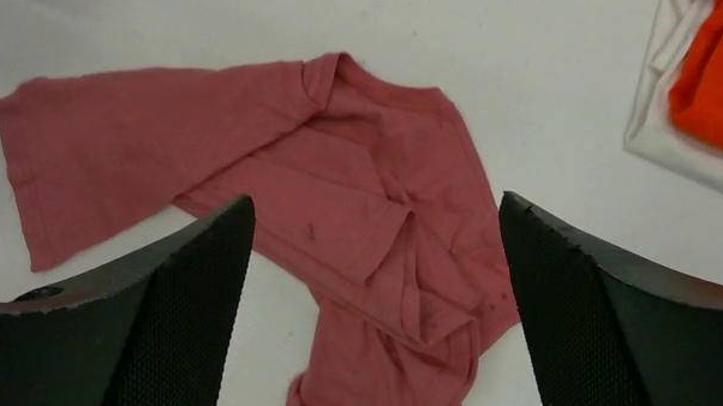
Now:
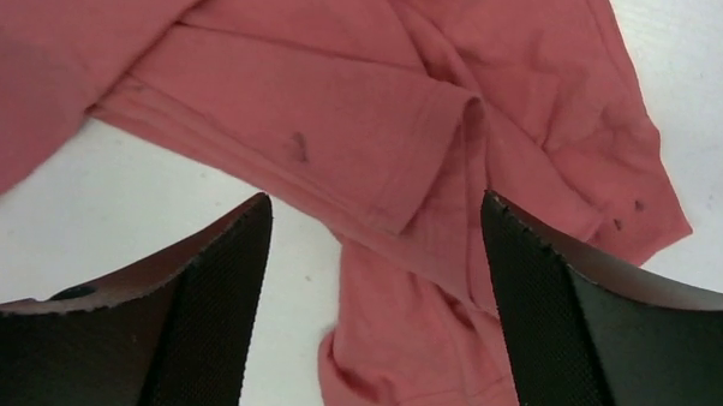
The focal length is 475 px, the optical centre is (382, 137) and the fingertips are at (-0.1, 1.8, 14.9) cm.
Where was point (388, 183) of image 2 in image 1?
[361, 253]
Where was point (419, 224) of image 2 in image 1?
[376, 279]
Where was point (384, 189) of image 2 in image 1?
[358, 257]
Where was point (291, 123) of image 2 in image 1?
[307, 217]
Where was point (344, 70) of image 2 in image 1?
[342, 191]
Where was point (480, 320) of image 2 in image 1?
[408, 359]
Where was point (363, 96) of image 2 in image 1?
[352, 206]
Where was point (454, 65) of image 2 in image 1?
[404, 199]
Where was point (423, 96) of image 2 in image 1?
[385, 208]
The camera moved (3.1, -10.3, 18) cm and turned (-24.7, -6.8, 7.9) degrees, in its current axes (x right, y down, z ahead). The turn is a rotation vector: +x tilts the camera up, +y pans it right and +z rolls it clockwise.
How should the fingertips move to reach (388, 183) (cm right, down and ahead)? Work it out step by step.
In image 1: (361, 253)
Lens distortion: small
Without the rotation = (361, 253) rotated by (24.7, 6.8, -7.9) degrees = (420, 43)
Parallax in y = 43 - 183 = -140 px
Pixels from centre = 43 - 137 = -94 px
Depth = (focal length * move down - pixels from centre * move ahead) / parallax = (475 * (-10.3) - (-94) * 18) / (-140) = (-4892.5 - (-1692)) / (-140) = -3200.5 / (-140) = 22.9 cm
Right of the camera = (x - centre x) * depth / focal length = (388 - 382) * 22.9 / 475 = 0.3 cm
Down from the camera = (y - centre y) * depth / focal length = (183 - 137) * 22.9 / 475 = 2.2 cm
From the fingertips = (right, down, depth) - fingertips = (0.3, 2.2, 22.9) - (-0.1, 1.8, 14.9) = (0.4, 0.4, 8.0) cm
If I closed now, would that point be between the fingertips? no
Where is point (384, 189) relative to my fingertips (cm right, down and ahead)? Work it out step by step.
In image 1: (358, 257)
Lens distortion: small
Without the rotation = (358, 257) rotated by (24.7, 6.8, -7.9) degrees = (417, 47)
Parallax in y = 47 - 189 = -142 px
Pixels from centre = 47 - 137 = -90 px
Depth = (focal length * move down - pixels from centre * move ahead) / parallax = (475 * (-10.3) - (-90) * 18) / (-142) = (-4892.5 - (-1620)) / (-142) = -3272.5 / (-142) = 23.0 cm
Right of the camera = (x - centre x) * depth / focal length = (384 - 382) * 23.0 / 475 = 0.1 cm
Down from the camera = (y - centre y) * depth / focal length = (189 - 137) * 23.0 / 475 = 2.5 cm
From the fingertips = (right, down, depth) - fingertips = (0.1, 2.5, 23.0) - (-0.1, 1.8, 14.9) = (0.2, 0.7, 8.1) cm
If I closed now, would that point be between the fingertips? no
